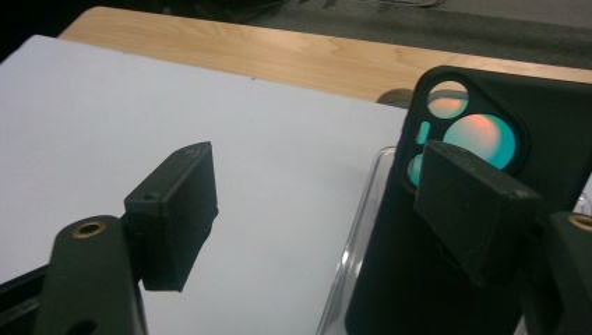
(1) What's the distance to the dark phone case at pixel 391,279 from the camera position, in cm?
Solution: 16.5
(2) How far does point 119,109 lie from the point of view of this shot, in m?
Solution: 0.346
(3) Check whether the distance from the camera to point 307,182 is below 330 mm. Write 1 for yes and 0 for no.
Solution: 1
